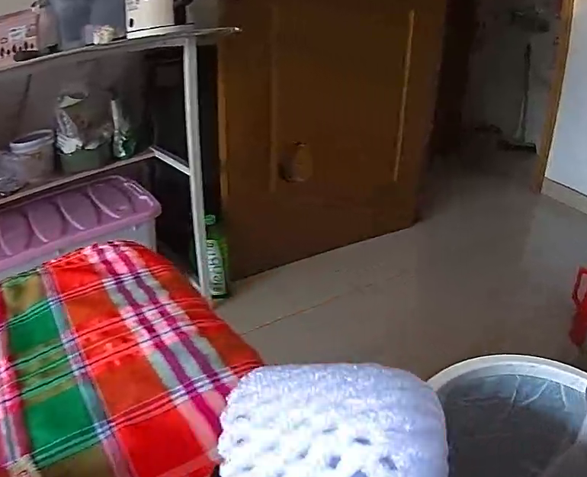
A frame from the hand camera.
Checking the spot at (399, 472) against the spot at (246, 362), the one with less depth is the spot at (399, 472).
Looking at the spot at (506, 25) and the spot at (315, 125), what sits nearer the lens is the spot at (315, 125).
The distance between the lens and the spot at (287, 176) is one hundred thirty-three centimetres.
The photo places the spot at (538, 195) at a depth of two hundred thirty centimetres.
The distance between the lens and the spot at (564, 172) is two hundred twenty-two centimetres.
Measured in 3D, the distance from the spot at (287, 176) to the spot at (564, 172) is one hundred seventy-one centimetres.
